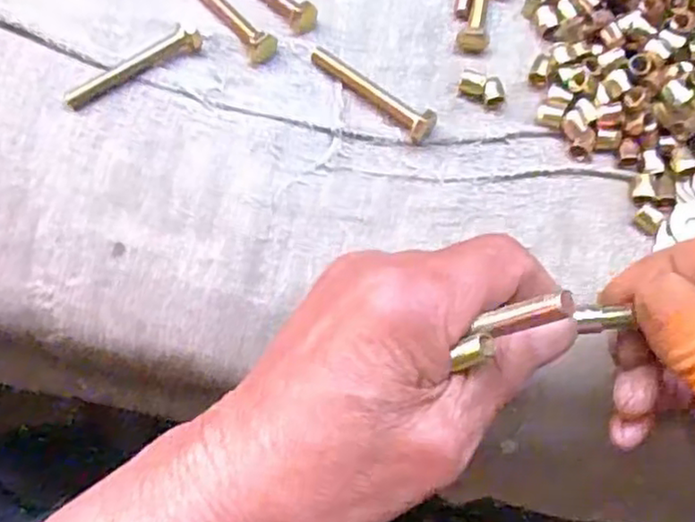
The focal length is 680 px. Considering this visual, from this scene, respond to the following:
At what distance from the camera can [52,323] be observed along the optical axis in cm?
28.0

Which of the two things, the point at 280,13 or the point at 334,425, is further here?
the point at 280,13

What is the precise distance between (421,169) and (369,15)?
83 mm

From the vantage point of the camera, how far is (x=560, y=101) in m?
0.302

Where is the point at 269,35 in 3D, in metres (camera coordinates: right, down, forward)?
(-0.035, -0.101, 0.306)

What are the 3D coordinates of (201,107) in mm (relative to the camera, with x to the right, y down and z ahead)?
(-65, -68, 301)

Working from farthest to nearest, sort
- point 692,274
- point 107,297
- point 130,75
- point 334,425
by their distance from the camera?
point 130,75 > point 107,297 > point 692,274 > point 334,425

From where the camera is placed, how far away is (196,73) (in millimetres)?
306

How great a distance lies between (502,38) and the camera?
1.050ft

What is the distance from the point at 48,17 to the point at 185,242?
0.426 feet

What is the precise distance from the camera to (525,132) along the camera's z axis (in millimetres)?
302

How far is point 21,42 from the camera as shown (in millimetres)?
304

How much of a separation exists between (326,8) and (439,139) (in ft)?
0.279

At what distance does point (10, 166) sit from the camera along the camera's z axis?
286mm

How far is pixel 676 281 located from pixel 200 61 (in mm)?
218

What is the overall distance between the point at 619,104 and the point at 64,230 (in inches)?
9.53

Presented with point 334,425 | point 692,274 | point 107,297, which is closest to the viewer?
point 334,425

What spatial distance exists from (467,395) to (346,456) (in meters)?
0.039

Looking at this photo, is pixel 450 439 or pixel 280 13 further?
pixel 280 13

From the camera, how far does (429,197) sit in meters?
0.291

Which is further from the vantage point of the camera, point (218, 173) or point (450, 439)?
point (218, 173)

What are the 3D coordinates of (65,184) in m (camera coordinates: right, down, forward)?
(-0.118, -0.032, 0.284)

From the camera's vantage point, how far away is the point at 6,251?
10.95 inches
